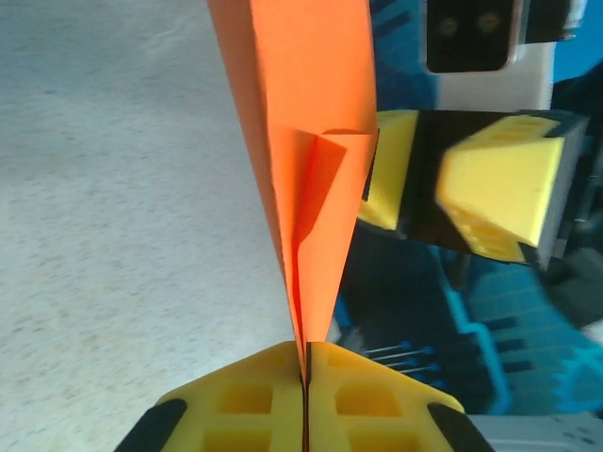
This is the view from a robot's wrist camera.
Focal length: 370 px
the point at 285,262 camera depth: 6.6 centimeters
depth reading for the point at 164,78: 47.3 centimeters
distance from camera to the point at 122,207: 35.7 centimeters
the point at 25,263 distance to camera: 26.7 centimeters
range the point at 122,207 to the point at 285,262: 33.9 centimeters
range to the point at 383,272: 73.5 centimeters
